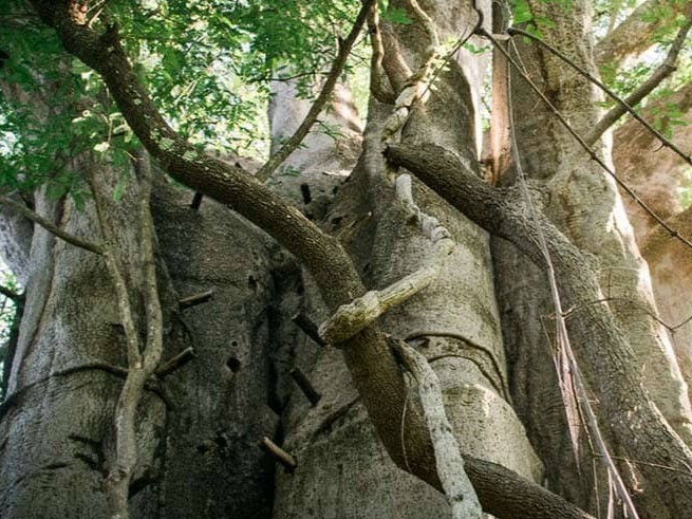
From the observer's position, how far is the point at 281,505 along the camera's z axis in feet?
10.0

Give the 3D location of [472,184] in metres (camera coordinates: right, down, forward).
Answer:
(0.49, -0.29, 3.26)

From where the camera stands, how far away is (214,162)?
288cm

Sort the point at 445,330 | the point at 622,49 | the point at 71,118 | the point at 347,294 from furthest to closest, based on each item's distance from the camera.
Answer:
the point at 622,49, the point at 71,118, the point at 445,330, the point at 347,294

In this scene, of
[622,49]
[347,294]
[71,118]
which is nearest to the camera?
[347,294]

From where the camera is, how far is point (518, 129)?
440 cm

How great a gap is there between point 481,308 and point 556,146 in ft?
3.76

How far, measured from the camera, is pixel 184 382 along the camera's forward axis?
349cm

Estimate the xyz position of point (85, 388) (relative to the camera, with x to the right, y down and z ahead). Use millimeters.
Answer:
(-972, 480, 3181)

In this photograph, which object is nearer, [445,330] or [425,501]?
[425,501]

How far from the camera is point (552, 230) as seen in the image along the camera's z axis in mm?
2975

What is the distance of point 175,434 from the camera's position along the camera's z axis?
3.31 m

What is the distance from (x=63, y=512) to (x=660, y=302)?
3.00 metres

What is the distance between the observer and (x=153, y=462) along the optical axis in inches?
123

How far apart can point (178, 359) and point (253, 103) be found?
203 cm

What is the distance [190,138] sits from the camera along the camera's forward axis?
14.7 ft

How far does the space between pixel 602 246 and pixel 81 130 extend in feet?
7.50

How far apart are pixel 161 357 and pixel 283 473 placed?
0.69 meters

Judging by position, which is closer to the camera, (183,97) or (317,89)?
(183,97)

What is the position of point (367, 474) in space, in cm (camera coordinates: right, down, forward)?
(7, 72, 285)

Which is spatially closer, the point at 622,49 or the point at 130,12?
the point at 130,12

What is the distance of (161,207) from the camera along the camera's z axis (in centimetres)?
429

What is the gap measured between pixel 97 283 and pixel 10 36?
112 centimetres
